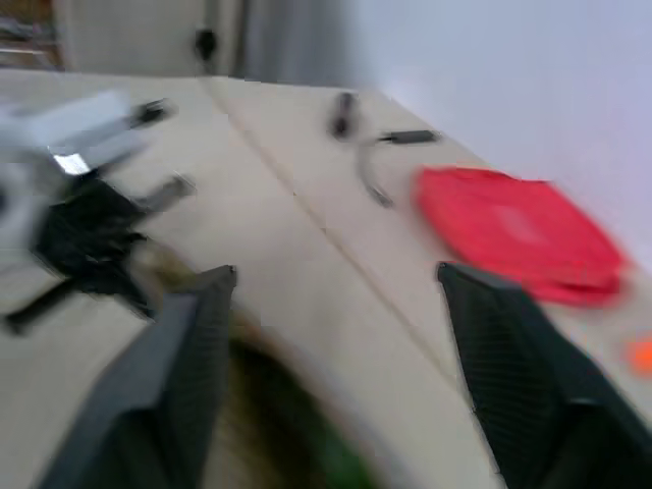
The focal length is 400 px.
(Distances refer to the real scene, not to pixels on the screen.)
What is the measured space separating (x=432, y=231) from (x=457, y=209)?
45 millimetres

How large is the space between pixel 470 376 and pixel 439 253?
412 mm

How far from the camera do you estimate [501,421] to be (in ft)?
0.236

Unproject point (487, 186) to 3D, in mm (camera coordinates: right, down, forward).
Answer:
(243, -83, 582)

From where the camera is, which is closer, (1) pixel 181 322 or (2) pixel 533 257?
(1) pixel 181 322

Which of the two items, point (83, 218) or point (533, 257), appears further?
point (533, 257)

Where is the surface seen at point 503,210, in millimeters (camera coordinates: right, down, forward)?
(251, -46, 548)

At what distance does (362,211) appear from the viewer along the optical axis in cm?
50.9

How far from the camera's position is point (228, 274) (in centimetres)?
9.8

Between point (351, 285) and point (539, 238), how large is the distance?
27.5 cm

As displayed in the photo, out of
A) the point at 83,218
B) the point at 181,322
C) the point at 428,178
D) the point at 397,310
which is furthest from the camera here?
the point at 428,178

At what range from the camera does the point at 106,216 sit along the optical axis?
199 mm

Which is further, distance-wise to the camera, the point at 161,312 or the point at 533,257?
the point at 533,257

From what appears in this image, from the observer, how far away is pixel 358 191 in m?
0.546

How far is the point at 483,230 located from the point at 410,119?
0.386m

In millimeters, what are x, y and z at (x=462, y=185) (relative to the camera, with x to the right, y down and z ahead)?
(199, -82, 565)

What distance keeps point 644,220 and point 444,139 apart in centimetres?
34.5

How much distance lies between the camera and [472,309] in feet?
0.274

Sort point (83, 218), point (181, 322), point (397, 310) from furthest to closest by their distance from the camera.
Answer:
point (397, 310), point (83, 218), point (181, 322)

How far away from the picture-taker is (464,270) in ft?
0.297

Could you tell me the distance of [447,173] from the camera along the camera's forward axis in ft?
1.894

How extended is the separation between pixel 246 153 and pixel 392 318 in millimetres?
311

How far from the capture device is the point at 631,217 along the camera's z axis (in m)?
0.575
